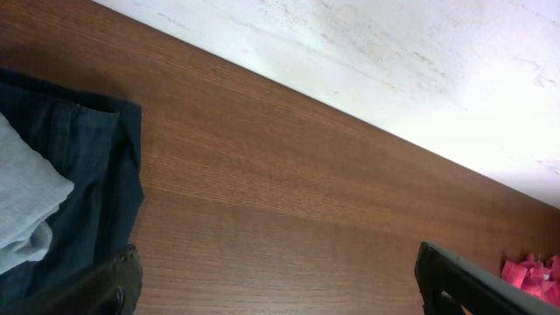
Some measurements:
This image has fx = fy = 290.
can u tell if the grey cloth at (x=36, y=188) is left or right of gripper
For alignment with the grey cloth at (x=36, y=188), the direction of travel is left.

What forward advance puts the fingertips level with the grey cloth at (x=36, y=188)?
The approach depth from the fingertips to the grey cloth at (x=36, y=188) is about 6.4 centimetres.

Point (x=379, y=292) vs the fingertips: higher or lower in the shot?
Point (x=379, y=292) is lower in the shot.

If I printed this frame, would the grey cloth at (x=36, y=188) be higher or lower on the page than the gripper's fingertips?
In the frame, the grey cloth at (x=36, y=188) appears higher than the gripper's fingertips.

